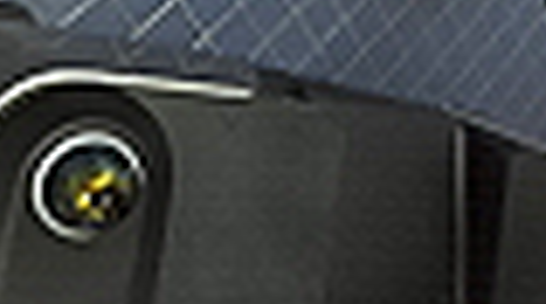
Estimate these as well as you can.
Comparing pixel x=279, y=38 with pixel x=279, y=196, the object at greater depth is pixel x=279, y=38.
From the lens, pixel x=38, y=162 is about 30.9 centimetres away.
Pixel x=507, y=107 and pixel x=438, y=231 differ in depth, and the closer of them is pixel x=438, y=231.
